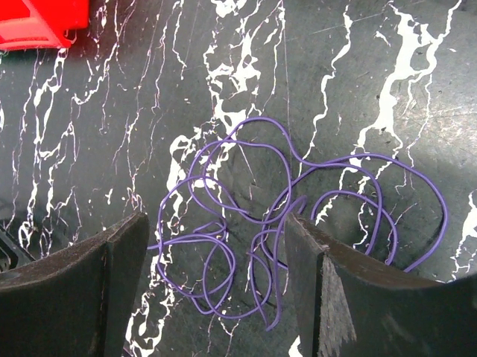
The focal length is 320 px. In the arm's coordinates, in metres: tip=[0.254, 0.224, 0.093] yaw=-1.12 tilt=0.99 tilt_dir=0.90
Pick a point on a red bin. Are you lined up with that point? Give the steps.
Red bin: pixel (20, 24)
Spot straight below the gripper: (281, 206)
Error right in the image ≈ -0.235 m
Error up in the image ≈ 0.160 m
Image right, in the arm's axes = (cos(yaw), sin(yaw)) = (cos(-1.12), sin(-1.12)) = (0.436, -0.900)
Image up, in the arm's axes = (-sin(yaw), cos(yaw)) = (0.900, 0.436)
Move = error right * image right + error up * image up = -0.235 * (0.436, -0.900) + 0.160 * (0.900, 0.436) = (0.042, 0.281) m
New position = tip + move = (0.254, 0.224) + (0.042, 0.281) = (0.296, 0.505) m
Length of the move = sqrt(0.042^2 + 0.281^2) = 0.284 m
Lined up (within 0.02 m)? 0.284 >= 0.02, so no
